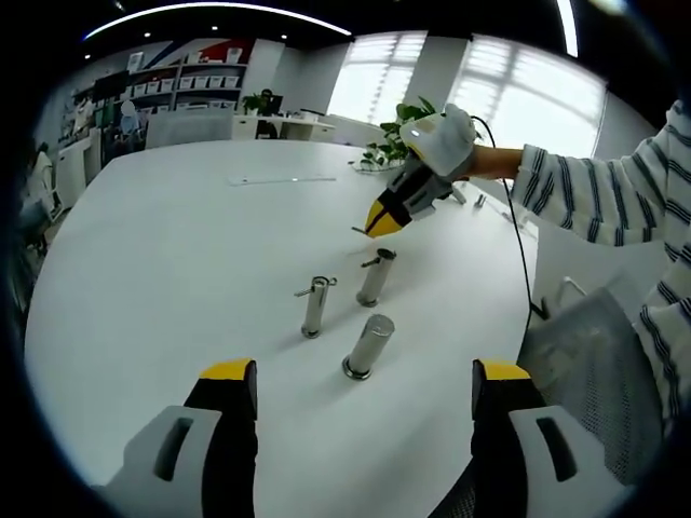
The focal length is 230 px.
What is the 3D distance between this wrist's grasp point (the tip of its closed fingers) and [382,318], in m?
0.046

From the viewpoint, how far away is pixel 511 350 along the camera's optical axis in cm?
25.2

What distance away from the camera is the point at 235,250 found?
10.18 inches

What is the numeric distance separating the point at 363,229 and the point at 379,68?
3623 millimetres

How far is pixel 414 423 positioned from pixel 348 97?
161.21 inches

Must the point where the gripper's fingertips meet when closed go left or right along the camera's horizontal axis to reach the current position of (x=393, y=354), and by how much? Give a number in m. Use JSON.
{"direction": "right", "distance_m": 0.029}

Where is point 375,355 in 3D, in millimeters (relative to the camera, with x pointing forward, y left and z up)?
(162, -11, -68)

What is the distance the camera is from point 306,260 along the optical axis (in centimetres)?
28.6

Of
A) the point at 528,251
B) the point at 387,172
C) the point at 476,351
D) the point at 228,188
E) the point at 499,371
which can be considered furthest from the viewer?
the point at 387,172

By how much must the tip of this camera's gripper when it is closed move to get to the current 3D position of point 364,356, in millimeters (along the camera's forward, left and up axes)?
(48, 0, -11)

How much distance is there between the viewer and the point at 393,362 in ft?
0.663

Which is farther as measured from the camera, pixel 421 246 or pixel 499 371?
pixel 421 246

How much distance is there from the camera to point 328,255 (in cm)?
30.8

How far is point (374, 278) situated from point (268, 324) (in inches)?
4.49

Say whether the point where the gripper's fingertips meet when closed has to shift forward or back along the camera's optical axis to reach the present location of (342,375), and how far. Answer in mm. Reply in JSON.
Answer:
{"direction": "forward", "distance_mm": 62}

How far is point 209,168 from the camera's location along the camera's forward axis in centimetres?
46.2

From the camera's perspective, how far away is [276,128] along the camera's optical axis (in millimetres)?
3260

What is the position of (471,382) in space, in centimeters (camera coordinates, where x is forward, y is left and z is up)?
(19.9, -11.8, -12.5)

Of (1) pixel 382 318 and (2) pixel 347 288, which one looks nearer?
(1) pixel 382 318

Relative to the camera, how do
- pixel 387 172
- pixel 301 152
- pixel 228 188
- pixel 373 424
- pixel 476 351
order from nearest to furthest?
pixel 373 424 < pixel 476 351 < pixel 228 188 < pixel 301 152 < pixel 387 172

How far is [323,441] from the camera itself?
12.6cm

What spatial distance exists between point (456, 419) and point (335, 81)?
4.538m

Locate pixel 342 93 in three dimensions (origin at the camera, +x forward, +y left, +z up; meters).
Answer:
(3.096, 0.292, 2.915)

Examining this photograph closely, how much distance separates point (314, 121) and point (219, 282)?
12.058 feet

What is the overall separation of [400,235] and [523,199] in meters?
0.233

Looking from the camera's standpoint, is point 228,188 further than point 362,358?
Yes

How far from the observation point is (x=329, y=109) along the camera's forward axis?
3.372 metres
